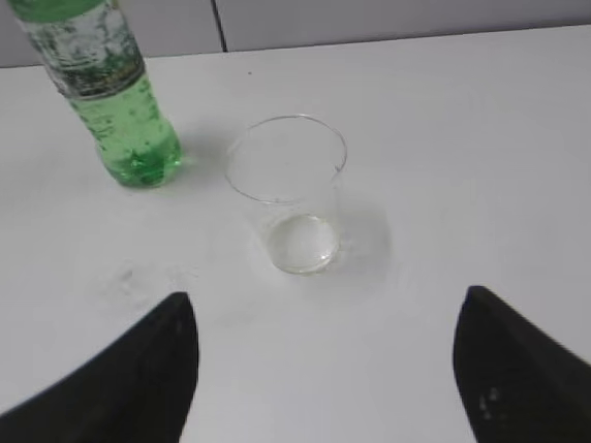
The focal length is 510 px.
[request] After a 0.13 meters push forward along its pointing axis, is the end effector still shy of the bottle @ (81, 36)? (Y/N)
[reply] Y
